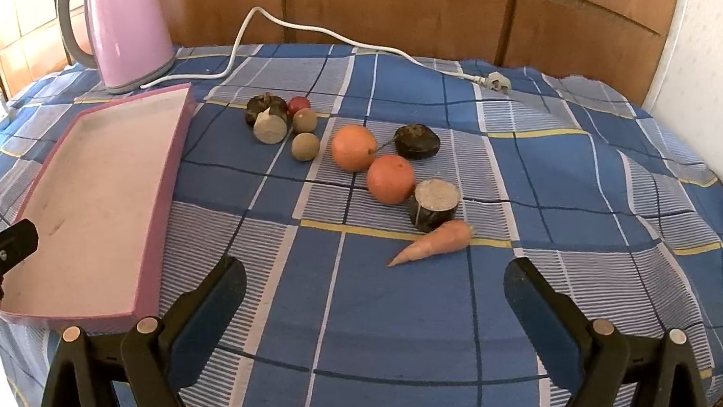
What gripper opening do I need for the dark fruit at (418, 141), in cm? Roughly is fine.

4

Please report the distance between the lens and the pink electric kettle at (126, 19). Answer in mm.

322

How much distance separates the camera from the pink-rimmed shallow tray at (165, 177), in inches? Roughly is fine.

8

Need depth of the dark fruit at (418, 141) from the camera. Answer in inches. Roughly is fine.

11

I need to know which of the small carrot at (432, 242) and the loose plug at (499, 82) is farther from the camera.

loose plug

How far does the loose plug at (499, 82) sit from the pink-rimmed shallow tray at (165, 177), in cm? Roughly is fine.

41

